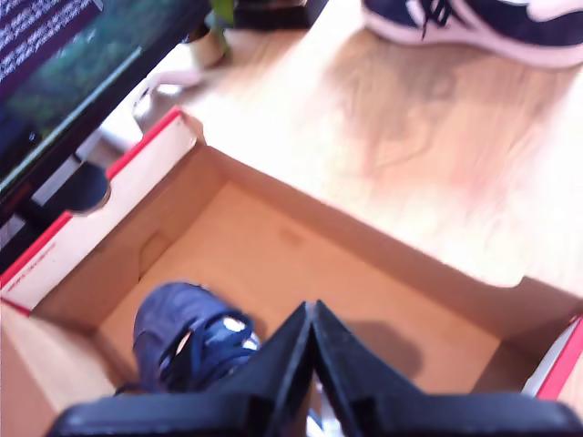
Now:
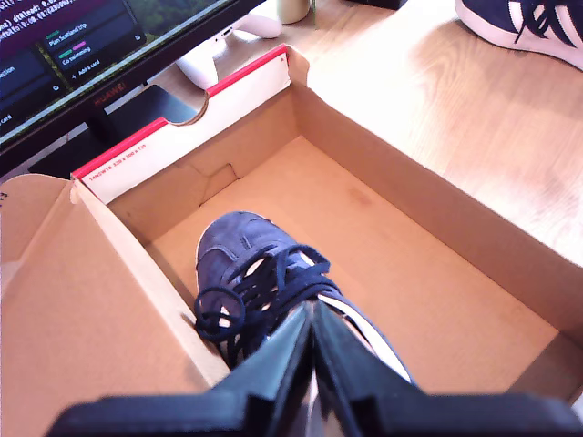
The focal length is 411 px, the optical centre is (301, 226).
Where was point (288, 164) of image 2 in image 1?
[220, 215]
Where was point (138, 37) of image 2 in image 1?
[32, 137]
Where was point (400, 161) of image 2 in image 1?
[308, 201]
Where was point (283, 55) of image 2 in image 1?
[178, 118]
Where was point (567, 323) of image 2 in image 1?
[506, 331]
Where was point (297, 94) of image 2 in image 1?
[206, 150]
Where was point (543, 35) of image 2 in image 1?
[445, 25]
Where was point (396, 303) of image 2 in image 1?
hidden
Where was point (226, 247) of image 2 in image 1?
[155, 327]
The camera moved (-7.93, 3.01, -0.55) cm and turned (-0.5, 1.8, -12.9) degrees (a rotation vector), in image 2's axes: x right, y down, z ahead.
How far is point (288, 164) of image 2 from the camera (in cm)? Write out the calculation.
In image 1: (220, 215)
Lens distortion: small
Corrected for the turn = (220, 215) rotated by (0.5, -1.8, 12.9) degrees = (212, 192)
Disparity in x = 212 − 288 = -76 px
Pixels from centre = 212 − 301 = -89 px
Depth = (focal length × move right − pixels from centre × move ahead) / disparity = (411 × (-7.93) − (-89) × (-0.55)) / (-76) = (-3259.23 − 48.95) / (-76) = -3308.18 / (-76) = 43.5 cm
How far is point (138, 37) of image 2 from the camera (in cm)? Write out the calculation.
In image 1: (32, 137)
Lens distortion: small
Corrected for the turn = (32, 137) rotated by (0.5, -1.8, 12.9) degrees = (40, 71)
Disparity in x = 40 − 138 = -98 px
Pixels from centre = 40 − 301 = -261 px
Depth = (focal length × move right − pixels from centre × move ahead) / disparity = (411 × (-7.93) − (-261) × (-0.55)) / (-98) = (-3259.23 − 143.55) / (-98) = -3402.78 / (-98) = 34.7 cm
